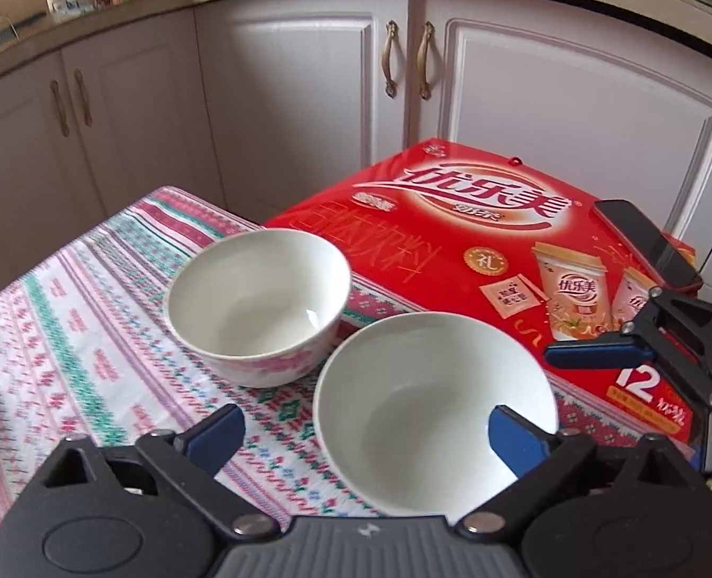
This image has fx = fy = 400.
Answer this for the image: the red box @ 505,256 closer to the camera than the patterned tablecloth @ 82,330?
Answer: no
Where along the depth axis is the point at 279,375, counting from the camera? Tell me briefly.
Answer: 20.3 centimetres or so.
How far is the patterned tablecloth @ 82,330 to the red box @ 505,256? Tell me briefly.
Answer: They're about 37.4 centimetres apart.
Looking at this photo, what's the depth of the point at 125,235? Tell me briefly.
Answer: That's 36.6 centimetres.
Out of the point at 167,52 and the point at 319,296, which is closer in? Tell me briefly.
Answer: The nearer one is the point at 319,296.
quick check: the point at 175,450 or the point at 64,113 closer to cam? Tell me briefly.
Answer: It's the point at 175,450.
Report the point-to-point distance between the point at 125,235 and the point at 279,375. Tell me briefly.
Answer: ~28.1 centimetres
